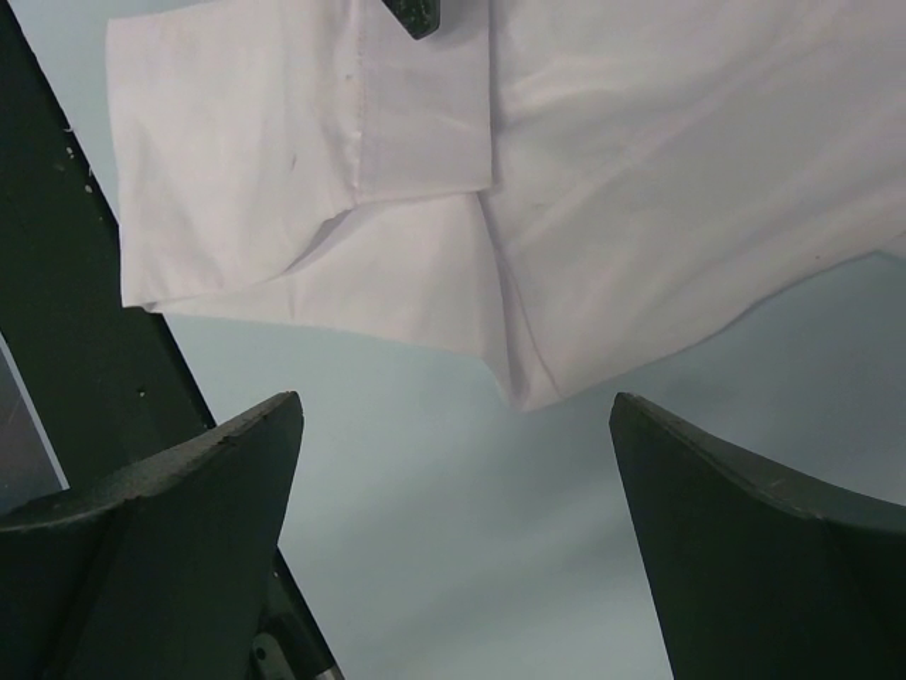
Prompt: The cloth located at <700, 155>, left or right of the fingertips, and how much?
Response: right: 8.9 centimeters

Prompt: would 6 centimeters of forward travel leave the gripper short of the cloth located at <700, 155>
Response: yes

